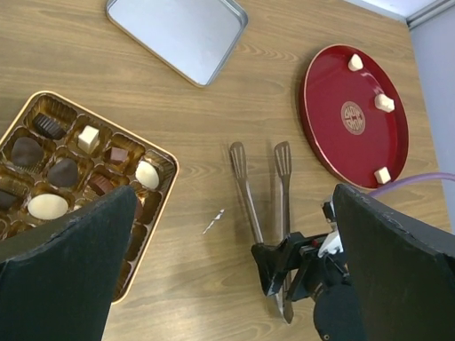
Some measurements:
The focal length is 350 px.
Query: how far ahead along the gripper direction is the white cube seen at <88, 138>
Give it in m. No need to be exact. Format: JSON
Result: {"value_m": 0.18}
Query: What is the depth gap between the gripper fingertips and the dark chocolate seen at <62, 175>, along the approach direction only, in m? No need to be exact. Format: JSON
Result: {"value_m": 0.14}
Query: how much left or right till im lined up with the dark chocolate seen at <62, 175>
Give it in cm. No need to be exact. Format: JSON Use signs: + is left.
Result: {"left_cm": 19}
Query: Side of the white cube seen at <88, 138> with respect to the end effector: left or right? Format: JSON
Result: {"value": "left"}
